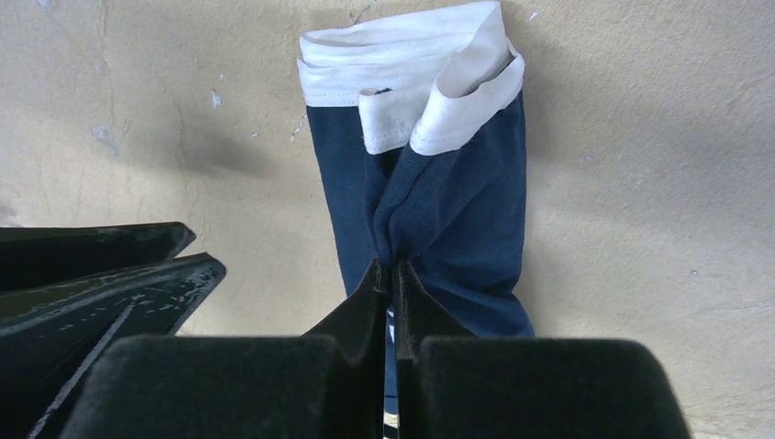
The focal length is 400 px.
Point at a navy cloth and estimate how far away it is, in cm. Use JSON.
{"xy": [429, 210], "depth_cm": 13.1}
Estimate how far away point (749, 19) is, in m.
0.115
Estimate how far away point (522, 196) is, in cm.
15.7
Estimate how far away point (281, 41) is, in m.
0.158
